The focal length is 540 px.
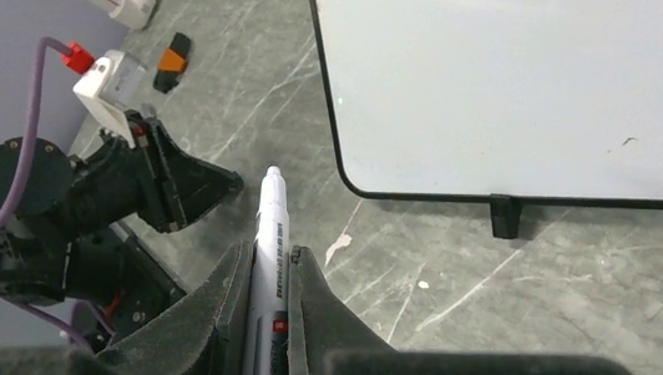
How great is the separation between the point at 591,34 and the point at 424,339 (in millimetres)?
222

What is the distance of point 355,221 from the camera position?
1.469ft

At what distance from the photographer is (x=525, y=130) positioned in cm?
33.4

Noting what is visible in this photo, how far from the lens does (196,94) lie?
625mm

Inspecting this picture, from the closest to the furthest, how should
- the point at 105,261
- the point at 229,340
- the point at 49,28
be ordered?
the point at 229,340, the point at 105,261, the point at 49,28

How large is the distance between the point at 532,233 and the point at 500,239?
21 mm

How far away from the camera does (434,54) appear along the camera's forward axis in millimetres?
354

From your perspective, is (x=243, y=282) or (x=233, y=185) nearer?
(x=243, y=282)

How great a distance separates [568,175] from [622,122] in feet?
0.135

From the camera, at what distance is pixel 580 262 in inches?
13.52

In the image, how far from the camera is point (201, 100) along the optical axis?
61.5 centimetres

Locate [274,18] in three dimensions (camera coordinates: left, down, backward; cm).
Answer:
(6.2, -18.2, -57.8)

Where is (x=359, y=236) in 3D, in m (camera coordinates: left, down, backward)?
(-0.022, 0.039, -0.441)

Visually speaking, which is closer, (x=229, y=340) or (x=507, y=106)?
(x=229, y=340)

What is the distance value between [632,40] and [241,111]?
1.238 ft

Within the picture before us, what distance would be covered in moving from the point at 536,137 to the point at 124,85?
0.978 ft

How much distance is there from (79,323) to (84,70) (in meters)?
0.345

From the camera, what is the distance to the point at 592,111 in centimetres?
31.0

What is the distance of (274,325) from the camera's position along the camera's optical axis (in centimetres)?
10.8

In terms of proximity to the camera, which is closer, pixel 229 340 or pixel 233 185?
pixel 229 340

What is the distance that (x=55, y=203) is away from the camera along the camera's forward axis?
1.154 ft

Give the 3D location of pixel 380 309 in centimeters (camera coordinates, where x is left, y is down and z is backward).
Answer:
(-3.6, 9.2, -41.2)

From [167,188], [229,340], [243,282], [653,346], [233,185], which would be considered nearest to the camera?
[229,340]
